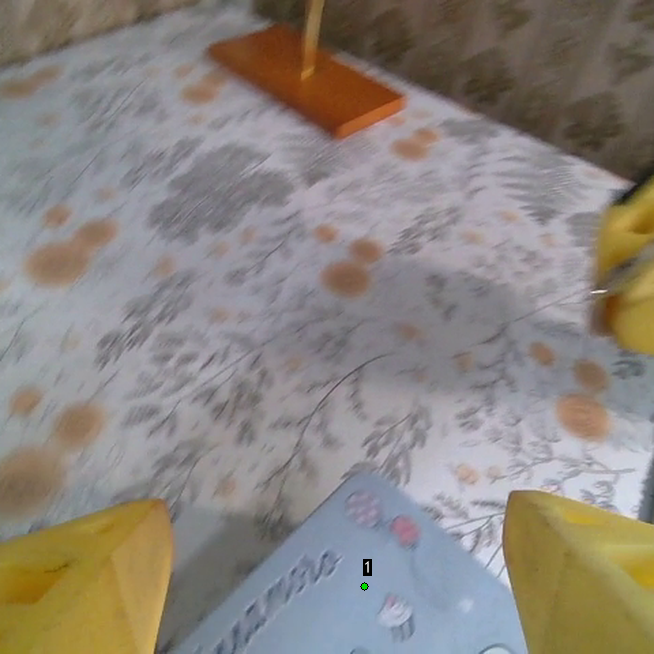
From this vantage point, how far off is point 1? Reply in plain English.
Approximately 212 millimetres.

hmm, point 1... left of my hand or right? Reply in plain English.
That's right.

